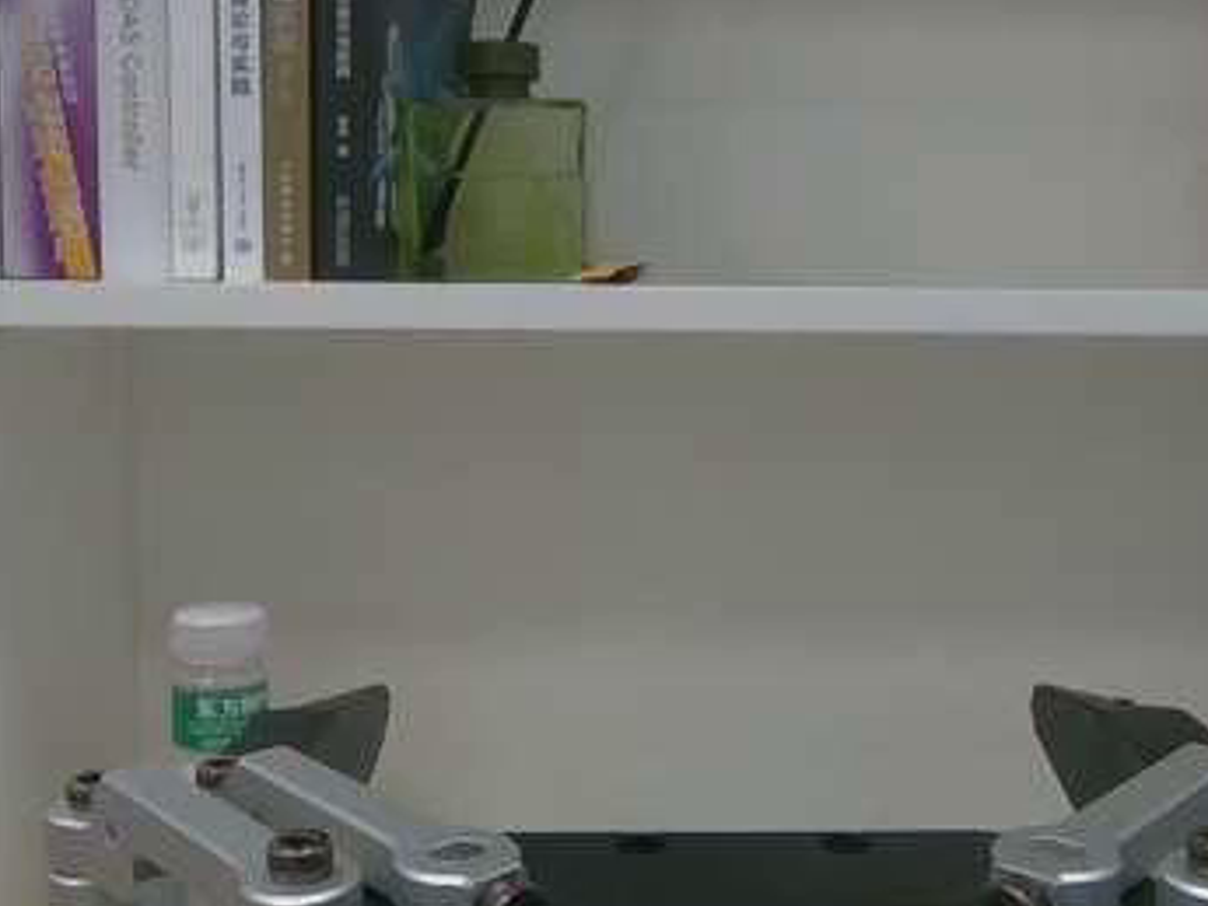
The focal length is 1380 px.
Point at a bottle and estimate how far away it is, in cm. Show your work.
Pixel: (222, 641)
Edge pixels: (173, 682), (264, 682)
Span in the image = 264 - 173 = 91 px
Physical span ≈ 3.8 cm
Distance = focal length · physical span / span in the image = 1380 · 3.8 / 91 = 57.6 cm
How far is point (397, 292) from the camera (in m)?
0.550
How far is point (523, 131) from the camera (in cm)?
66.0
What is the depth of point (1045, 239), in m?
0.804
